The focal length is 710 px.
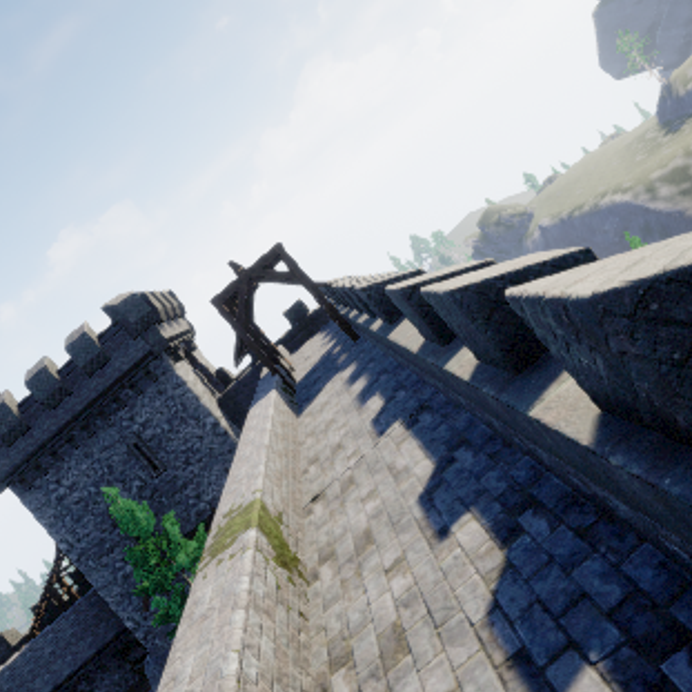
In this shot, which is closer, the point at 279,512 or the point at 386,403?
the point at 279,512

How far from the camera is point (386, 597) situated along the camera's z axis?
7429 mm

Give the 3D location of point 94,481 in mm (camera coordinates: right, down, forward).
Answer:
(-12304, 6523, 34329)

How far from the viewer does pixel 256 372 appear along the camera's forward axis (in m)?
37.0

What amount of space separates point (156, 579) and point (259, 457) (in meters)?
15.7

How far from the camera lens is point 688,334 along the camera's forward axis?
3472mm

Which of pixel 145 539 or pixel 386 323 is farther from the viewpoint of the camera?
pixel 145 539

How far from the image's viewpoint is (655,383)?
352 cm

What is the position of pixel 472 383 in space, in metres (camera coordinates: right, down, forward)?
(1.23, 0.35, 7.29)

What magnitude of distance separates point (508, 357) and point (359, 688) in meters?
3.11

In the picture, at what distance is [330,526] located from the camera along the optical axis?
10.5m

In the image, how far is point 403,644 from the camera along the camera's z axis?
6504mm

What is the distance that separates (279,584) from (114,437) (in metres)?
28.1

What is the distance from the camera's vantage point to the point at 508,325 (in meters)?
6.47

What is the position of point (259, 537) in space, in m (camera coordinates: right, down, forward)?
(-1.09, 2.29, 8.81)

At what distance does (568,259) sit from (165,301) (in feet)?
114

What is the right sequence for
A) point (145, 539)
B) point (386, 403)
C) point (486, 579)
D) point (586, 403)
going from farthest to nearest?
point (145, 539), point (386, 403), point (486, 579), point (586, 403)

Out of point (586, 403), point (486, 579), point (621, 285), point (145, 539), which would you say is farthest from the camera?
point (145, 539)

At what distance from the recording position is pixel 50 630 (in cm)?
3788

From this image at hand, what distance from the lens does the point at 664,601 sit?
475 cm

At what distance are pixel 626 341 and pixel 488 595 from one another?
3.40 metres

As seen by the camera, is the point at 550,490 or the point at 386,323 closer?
the point at 550,490

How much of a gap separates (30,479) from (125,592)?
283 inches
